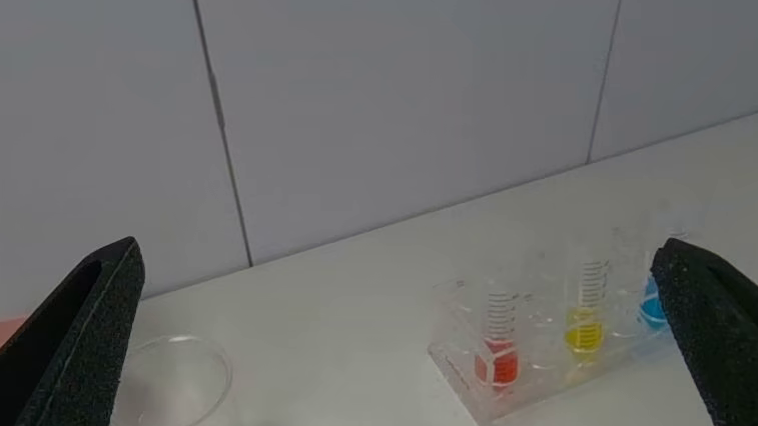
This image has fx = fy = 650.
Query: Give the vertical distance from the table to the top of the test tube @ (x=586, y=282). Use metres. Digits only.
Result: 0.109
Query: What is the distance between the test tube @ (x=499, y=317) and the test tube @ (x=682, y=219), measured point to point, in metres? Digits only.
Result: 0.325
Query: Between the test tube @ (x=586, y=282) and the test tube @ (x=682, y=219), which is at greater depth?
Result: test tube @ (x=682, y=219)
